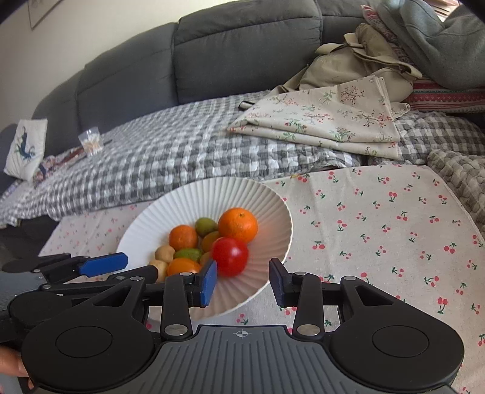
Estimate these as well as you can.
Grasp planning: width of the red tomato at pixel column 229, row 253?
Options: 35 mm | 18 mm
35 mm
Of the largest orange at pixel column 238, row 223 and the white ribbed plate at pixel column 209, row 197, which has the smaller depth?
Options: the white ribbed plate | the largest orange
the largest orange
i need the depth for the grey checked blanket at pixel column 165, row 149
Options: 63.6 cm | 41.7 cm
41.7 cm
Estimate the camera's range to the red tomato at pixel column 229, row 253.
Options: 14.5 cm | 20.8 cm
20.8 cm
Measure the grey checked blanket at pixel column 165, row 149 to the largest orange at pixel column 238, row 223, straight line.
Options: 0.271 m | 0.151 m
0.271 m
